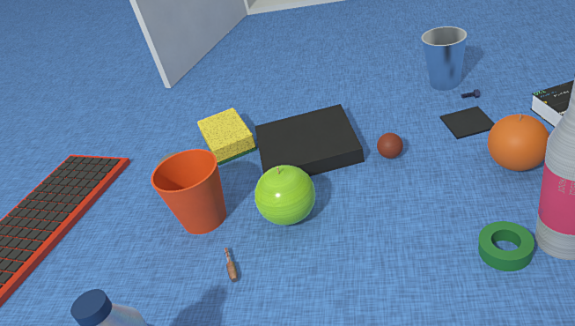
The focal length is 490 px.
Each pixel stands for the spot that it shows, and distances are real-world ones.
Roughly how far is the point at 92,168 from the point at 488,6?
2.940 feet

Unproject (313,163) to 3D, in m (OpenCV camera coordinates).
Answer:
(0.039, 0.001, 0.720)

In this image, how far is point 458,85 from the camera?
2.768 ft

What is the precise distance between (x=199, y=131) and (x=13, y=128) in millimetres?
459

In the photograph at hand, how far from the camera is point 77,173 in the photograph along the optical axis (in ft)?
2.78

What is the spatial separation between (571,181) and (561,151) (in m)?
0.03

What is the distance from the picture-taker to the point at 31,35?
158.7 centimetres

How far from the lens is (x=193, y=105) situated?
99.1 centimetres

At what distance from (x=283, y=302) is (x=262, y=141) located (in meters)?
0.30

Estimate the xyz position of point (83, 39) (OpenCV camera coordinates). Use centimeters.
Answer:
(-59.9, -36.4, 145.8)

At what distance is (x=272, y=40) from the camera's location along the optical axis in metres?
1.17

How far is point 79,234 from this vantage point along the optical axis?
743 mm

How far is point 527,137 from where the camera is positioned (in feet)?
1.97

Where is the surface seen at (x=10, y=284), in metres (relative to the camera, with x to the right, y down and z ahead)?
(-0.367, 0.160, 0.671)

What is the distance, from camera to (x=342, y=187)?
2.295ft

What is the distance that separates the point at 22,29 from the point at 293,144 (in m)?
1.33

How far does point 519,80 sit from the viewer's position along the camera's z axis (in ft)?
2.68

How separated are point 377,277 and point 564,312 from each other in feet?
0.64
